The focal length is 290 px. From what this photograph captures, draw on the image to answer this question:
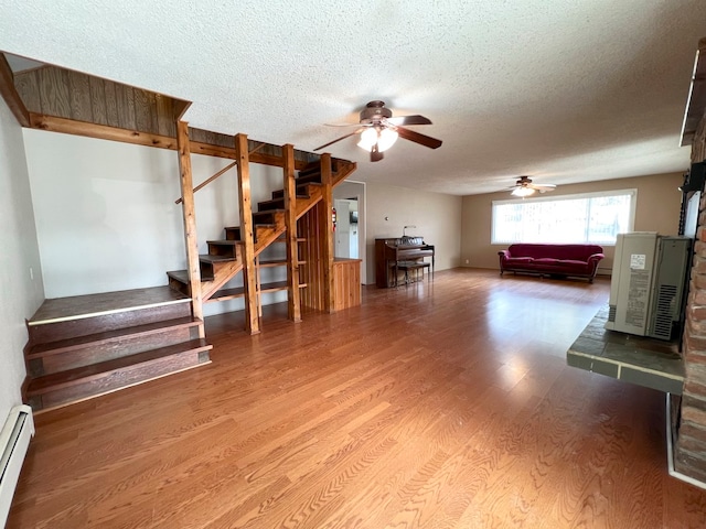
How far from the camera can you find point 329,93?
235 cm

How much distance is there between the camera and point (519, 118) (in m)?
2.92

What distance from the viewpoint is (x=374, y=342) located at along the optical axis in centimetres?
321

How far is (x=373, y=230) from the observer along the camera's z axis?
21.7 ft

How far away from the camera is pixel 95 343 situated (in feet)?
7.66

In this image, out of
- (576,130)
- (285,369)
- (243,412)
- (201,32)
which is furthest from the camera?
(576,130)

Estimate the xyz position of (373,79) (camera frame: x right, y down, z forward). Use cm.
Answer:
(15, -137, 212)

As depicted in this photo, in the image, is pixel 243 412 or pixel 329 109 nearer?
pixel 243 412

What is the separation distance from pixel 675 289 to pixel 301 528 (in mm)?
2498

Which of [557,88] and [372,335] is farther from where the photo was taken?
[372,335]

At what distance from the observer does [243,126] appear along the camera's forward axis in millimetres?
3148

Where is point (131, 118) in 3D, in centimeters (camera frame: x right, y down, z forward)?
(-265, -175, 345)

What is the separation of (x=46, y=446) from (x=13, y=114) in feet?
9.59

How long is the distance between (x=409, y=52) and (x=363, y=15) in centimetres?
43

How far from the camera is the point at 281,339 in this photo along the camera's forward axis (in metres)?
3.34

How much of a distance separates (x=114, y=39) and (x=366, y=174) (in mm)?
4317

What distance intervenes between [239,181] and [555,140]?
13.0 ft

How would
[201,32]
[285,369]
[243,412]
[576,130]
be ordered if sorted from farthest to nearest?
[576,130], [285,369], [243,412], [201,32]

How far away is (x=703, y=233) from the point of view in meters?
1.39

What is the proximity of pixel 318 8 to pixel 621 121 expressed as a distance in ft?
11.1

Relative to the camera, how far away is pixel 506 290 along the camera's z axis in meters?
5.77

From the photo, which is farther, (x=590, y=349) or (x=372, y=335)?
(x=372, y=335)

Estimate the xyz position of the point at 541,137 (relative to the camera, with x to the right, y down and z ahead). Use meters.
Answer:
(2.30, -1.56, 3.52)
